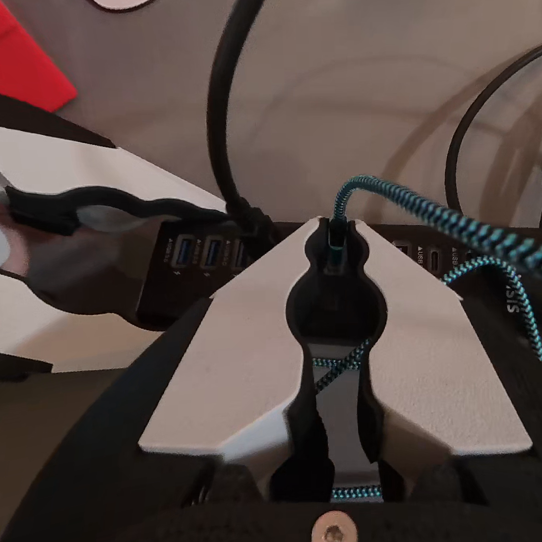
How far does the camera sit from the spot at [495, 397]?
(A) 0.8 inches
(B) 2.6 inches
(C) 1.4 inches
B
Which is the closer of the two, the spot at [90, 117] or the spot at [176, 504]?
(A) the spot at [176, 504]
(B) the spot at [90, 117]
A
Please tell me the depth of the spot at [514, 28] as seen from the camera.
(A) 8.0 inches
(B) 4.3 inches
A
